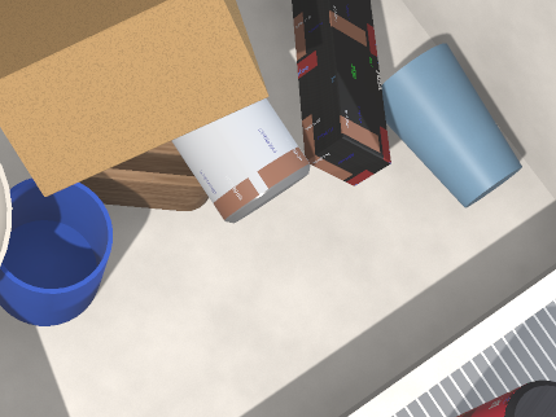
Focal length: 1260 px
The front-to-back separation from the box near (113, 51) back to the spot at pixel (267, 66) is 284 millimeters.
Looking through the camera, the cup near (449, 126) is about 885 millimeters away.
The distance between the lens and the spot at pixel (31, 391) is 823 millimeters.
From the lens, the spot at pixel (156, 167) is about 890 millimeters away.
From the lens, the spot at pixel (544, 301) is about 740 millimeters away.
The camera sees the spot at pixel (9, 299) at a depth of 803 millimeters.
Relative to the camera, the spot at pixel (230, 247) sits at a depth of 886 millimeters.
